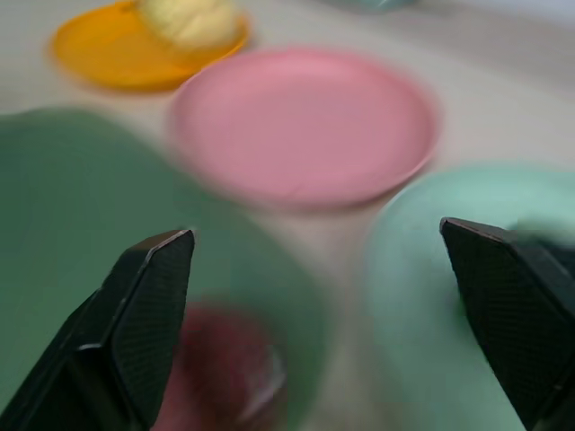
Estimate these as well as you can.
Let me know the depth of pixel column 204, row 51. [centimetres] 32.0 centimetres.
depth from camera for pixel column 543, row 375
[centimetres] 6.2 centimetres.
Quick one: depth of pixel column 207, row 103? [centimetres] 28.7 centimetres.
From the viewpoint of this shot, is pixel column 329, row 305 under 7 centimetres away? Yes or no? No.
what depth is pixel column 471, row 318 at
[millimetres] 87 millimetres.
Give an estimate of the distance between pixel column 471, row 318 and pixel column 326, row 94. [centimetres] 25.5 centimetres.
